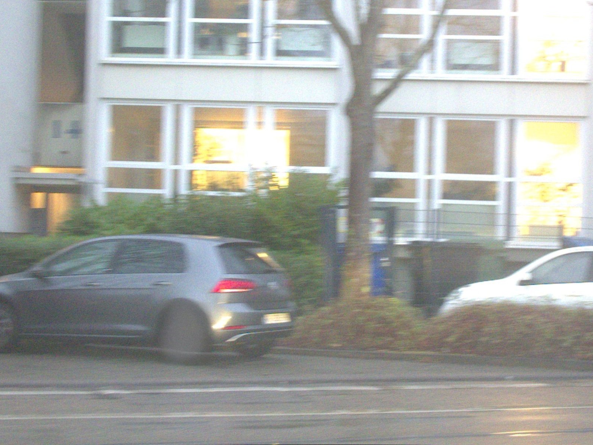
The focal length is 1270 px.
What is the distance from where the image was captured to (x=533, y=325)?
1523 cm

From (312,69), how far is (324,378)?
49.0 feet

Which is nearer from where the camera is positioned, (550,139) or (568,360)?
(568,360)

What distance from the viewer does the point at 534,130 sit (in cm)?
2842

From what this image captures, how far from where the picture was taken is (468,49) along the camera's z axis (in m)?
28.9

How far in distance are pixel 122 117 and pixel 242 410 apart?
58.8 feet

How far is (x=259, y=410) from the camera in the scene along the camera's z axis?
10.5m

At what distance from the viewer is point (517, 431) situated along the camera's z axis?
9.60 metres

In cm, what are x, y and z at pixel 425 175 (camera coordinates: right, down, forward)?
(291, -105, 2863)

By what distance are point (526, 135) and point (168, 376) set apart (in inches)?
676

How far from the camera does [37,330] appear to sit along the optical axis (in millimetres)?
14868

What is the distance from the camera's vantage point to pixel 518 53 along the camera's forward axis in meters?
28.4

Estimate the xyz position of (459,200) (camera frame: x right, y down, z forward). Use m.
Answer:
(3.67, -0.49, 28.55)

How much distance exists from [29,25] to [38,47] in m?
0.84

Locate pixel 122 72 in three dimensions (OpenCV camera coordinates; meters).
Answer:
(-3.77, -3.22, 27.60)

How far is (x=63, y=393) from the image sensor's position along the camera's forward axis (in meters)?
11.4

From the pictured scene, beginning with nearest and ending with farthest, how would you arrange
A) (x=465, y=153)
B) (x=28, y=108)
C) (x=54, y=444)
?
1. (x=54, y=444)
2. (x=28, y=108)
3. (x=465, y=153)

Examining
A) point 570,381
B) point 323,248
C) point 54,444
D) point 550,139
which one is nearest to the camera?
point 54,444

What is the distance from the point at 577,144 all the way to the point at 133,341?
59.8 feet

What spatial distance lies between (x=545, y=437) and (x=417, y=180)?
63.8ft

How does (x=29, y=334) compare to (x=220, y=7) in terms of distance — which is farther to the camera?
(x=220, y=7)

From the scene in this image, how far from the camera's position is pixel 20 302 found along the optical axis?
15.2 m

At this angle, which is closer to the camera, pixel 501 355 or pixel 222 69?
pixel 501 355
